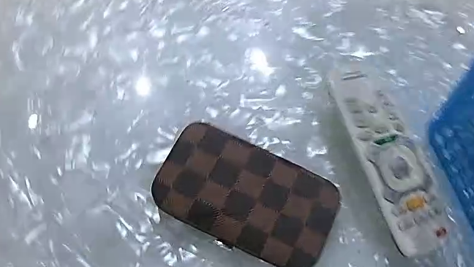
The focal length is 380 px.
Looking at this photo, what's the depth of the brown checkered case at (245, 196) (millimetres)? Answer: 226 mm
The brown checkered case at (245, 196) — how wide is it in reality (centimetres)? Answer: 6.5 cm
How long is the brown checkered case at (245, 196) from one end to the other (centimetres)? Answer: 11.1 cm
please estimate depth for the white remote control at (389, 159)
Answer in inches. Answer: 9.7 in
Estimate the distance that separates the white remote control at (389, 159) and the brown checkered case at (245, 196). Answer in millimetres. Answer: 99 mm
